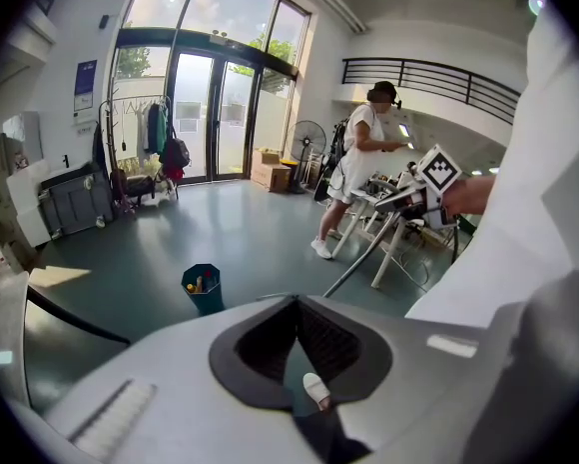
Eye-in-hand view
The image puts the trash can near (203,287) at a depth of 0.82 m.
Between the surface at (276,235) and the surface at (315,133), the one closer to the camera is the surface at (276,235).
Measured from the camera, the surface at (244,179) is 3.17 m away.
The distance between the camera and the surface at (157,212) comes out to 1.61 m.
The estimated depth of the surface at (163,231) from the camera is 1.36 m.
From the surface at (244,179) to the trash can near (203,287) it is 2.83 m.
